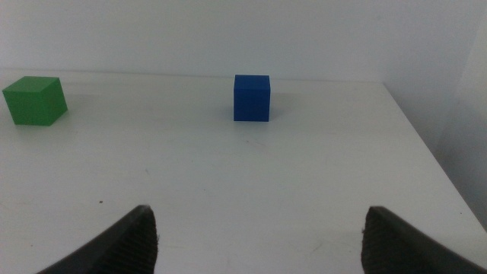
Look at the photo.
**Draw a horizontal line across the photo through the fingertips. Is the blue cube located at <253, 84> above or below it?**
The blue cube located at <253, 84> appears above the fingertips in the photo.

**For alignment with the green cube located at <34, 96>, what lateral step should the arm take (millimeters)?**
Close to 280 mm to the left.

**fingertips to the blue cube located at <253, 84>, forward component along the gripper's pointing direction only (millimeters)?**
About 373 mm, forward only.

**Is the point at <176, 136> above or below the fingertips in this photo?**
The point at <176, 136> appears above the fingertips in the photo.

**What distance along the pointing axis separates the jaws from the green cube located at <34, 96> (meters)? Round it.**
0.34 m ahead.

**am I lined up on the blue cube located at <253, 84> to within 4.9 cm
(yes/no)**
yes

